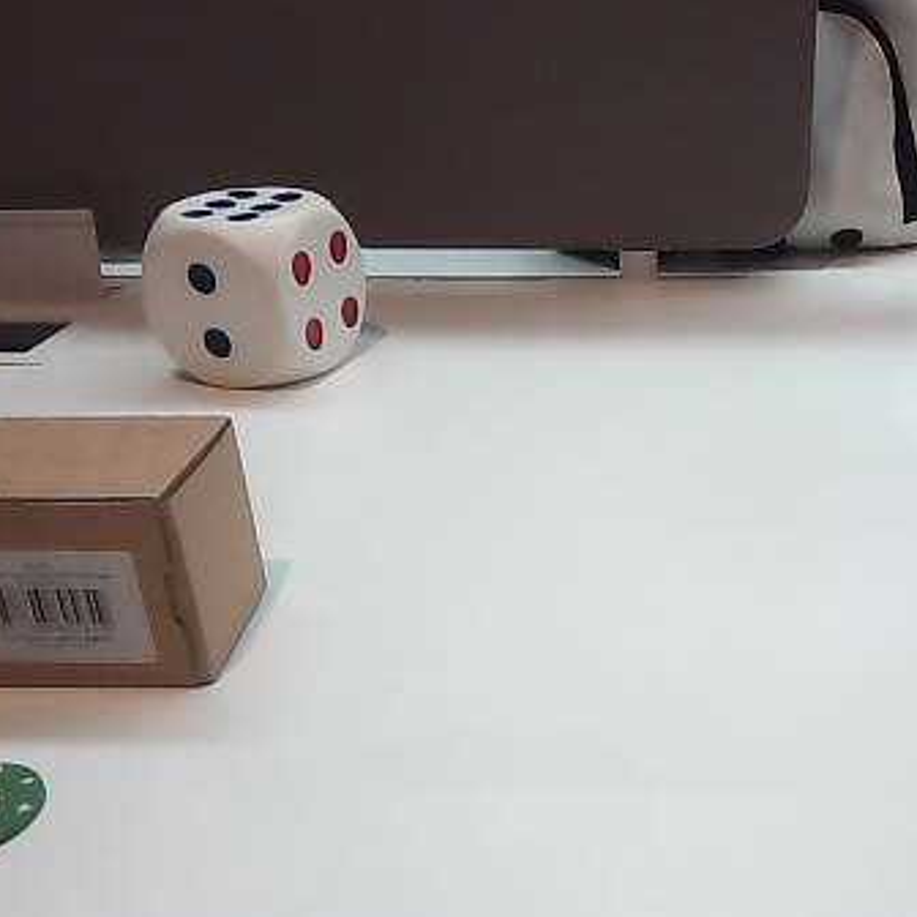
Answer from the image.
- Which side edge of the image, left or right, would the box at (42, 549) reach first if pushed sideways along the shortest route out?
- left
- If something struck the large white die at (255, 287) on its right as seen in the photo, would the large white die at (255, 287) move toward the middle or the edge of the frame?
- the edge
